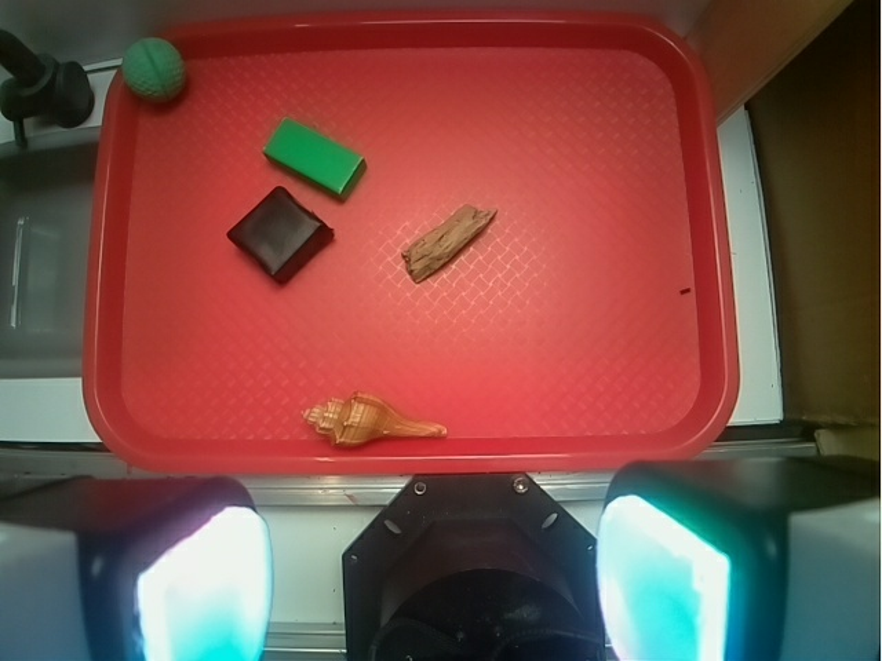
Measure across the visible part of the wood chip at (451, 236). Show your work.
Real span ≈ 7.0 cm
Endpoints: (407, 270), (488, 209)
Apparent span = √((488 − 407)² + (270 − 209)²) = 101 px
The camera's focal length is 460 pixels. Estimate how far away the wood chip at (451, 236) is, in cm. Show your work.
Depth = focal length × real span / apparent span = 460 × 7.0 / 101 = 31.9 cm
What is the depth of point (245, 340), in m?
0.306
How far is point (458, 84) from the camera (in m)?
0.322
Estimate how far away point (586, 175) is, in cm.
31.3
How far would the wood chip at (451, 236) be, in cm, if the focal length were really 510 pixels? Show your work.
Depth = focal length × real span / apparent span = 510 × 7.0 / 101 = 35.3 cm
